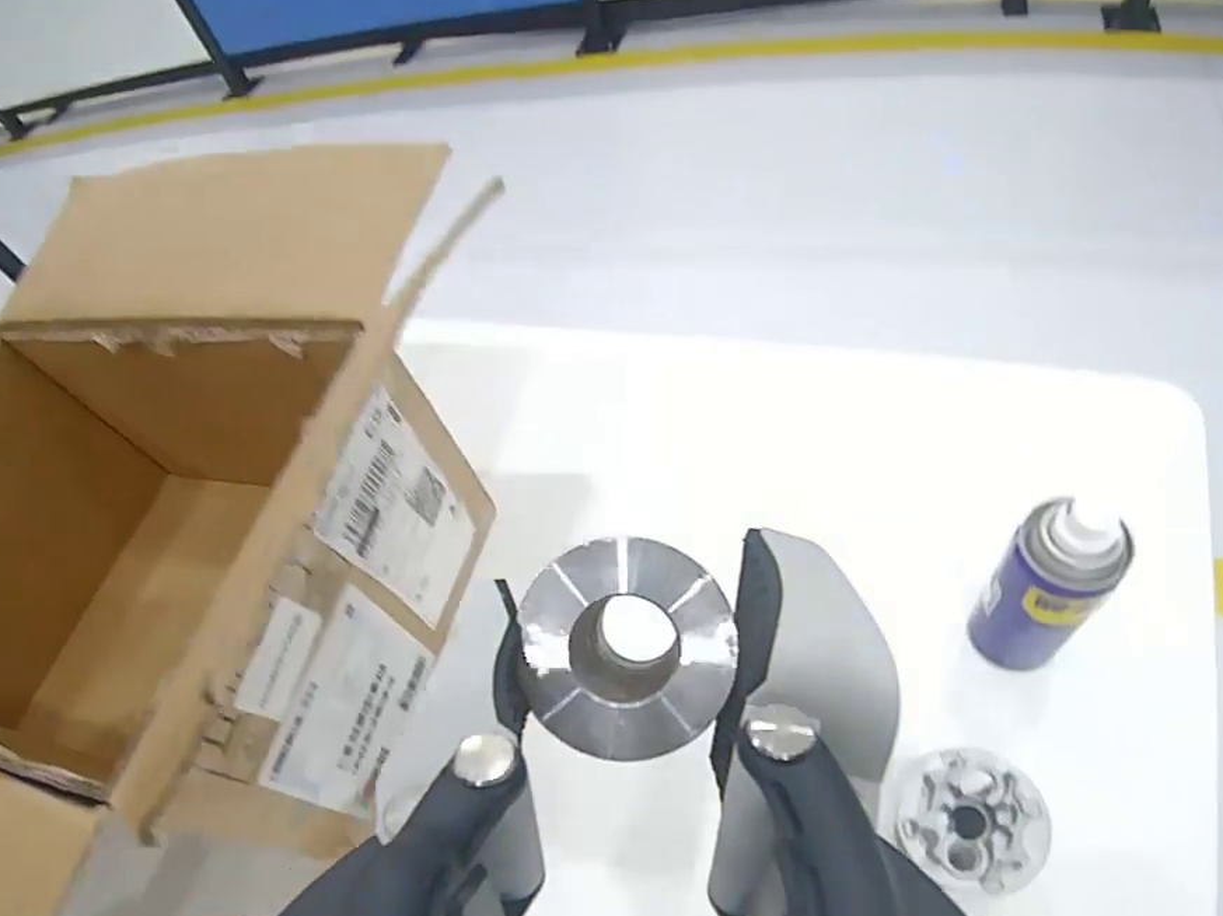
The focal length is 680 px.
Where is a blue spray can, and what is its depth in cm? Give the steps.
Position in the image: (1049, 586)
Edge pixels: (1000, 562), (1093, 613)
Size in pixels = √((1093 - 1000)² + (613 - 562)²) = 106 px
True size ≈ 4.2 cm
Depth = focal length × true size / size in pixels = 680 × 4.2 / 106 = 26.9 cm
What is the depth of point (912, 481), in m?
0.400
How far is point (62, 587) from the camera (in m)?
0.469
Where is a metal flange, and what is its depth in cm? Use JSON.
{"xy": [971, 820], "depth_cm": 26.4}
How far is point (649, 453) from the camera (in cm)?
45.1
